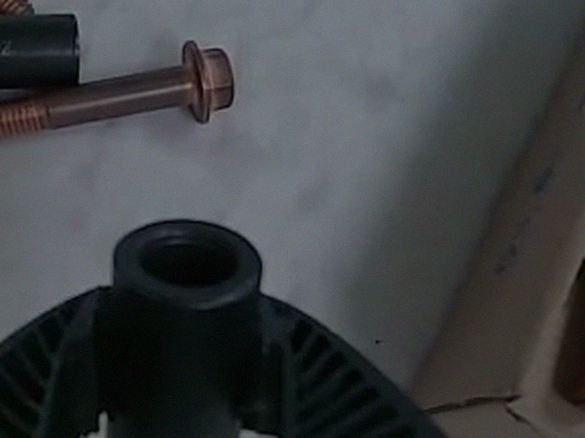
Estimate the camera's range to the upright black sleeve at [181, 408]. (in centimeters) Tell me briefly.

Depth: 12 cm.

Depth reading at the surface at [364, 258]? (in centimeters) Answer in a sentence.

It's 22 cm away.

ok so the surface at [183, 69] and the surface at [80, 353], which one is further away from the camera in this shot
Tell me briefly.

the surface at [183, 69]

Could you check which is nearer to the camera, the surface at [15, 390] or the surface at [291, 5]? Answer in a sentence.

It's the surface at [15, 390].

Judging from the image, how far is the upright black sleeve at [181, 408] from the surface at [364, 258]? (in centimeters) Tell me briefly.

Looks like 11 cm.

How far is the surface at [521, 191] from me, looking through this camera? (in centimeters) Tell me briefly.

Somewhere near 23 cm.

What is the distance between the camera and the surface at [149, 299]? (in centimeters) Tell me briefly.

11 cm or so.

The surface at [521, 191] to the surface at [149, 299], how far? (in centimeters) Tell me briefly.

Estimated: 13 cm.

